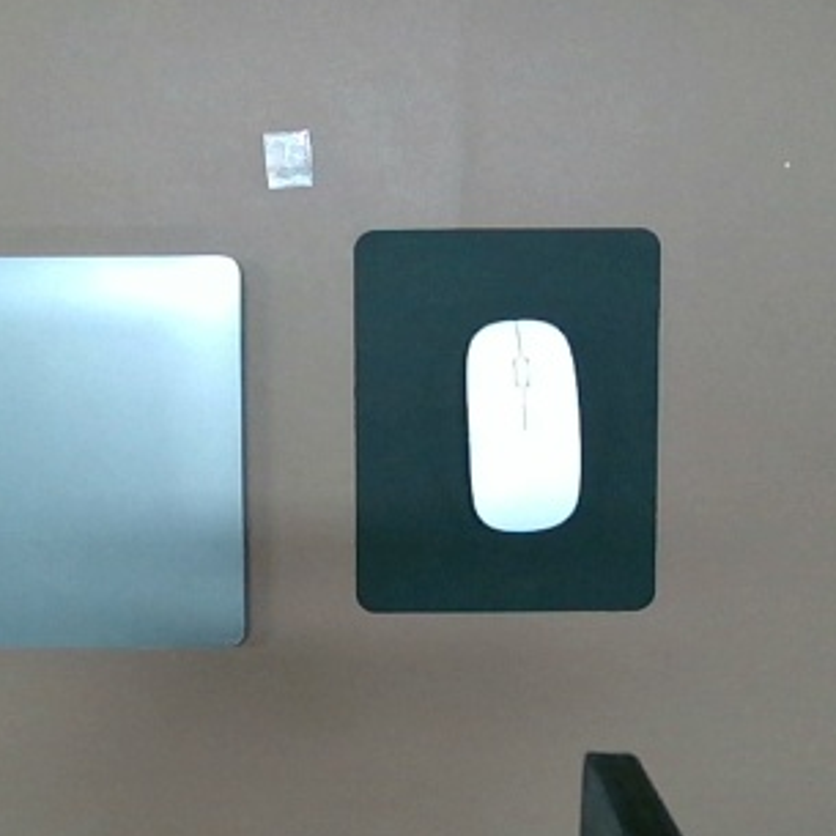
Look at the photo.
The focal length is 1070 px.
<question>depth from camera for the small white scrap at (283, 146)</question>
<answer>56.1 centimeters.</answer>
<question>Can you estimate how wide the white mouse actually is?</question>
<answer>It's about 5.9 centimeters across.</answer>
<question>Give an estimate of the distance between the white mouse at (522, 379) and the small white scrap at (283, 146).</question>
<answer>17.7 centimeters or so.</answer>
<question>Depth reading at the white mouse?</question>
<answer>That's 56.8 centimeters.</answer>
